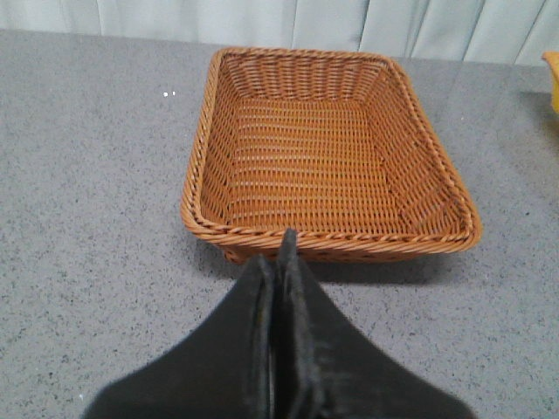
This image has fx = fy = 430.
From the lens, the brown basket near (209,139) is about 42.4 cm away.
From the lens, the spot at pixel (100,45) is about 68.9 cm away.
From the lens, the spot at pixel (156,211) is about 42.2 cm away.
